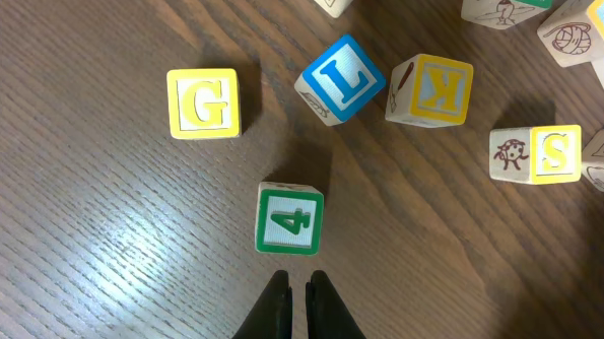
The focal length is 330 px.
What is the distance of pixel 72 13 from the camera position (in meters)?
0.16

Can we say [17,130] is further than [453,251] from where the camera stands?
No

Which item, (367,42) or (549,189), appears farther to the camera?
(549,189)

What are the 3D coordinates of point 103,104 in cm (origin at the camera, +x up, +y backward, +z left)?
(3.3, -16.6, 10.2)

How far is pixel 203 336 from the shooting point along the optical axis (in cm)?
18.2

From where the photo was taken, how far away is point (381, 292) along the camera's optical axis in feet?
0.64

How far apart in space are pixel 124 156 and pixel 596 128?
281 mm

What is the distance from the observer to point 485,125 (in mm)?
197

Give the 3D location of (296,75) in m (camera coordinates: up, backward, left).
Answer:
(0.051, -0.179, 0.003)

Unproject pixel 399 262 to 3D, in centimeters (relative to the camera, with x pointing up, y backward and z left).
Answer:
(-5.5, -19.6, -5.8)

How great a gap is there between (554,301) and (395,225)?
0.405 ft

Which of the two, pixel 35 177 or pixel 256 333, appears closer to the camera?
pixel 256 333

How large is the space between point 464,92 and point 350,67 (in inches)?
2.29

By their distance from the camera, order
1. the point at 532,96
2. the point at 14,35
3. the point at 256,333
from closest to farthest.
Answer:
the point at 256,333 → the point at 14,35 → the point at 532,96

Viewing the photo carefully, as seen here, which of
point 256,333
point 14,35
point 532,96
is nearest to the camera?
point 256,333

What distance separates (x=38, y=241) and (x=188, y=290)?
81 mm

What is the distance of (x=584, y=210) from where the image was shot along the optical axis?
0.694ft

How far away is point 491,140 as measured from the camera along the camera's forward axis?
0.20 m

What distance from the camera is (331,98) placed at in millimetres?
152

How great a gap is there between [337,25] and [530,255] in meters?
0.18

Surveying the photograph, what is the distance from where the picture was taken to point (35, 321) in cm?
16.9

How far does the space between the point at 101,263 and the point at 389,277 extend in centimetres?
16.1

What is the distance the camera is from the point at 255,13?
6.84 inches
